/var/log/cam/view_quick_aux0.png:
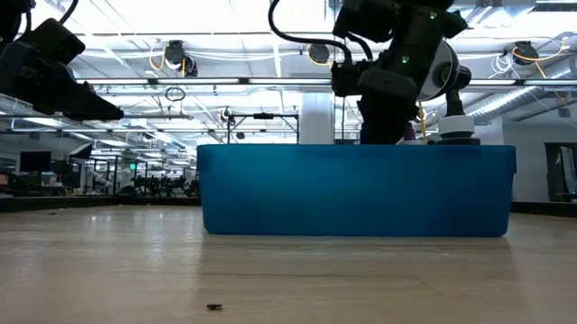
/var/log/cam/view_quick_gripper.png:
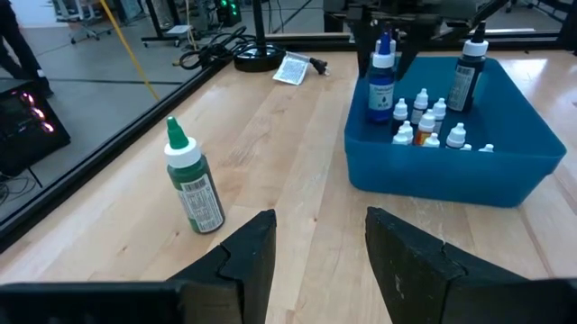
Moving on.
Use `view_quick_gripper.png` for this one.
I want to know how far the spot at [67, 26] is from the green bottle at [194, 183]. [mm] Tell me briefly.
~5115 mm

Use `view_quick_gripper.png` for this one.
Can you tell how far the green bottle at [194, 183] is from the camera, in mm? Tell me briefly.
Estimated at 256 mm.

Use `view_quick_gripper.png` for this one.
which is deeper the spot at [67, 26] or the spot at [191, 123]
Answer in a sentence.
The spot at [67, 26] is farther.

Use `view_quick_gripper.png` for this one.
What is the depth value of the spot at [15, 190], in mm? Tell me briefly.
Maybe 1544 mm.

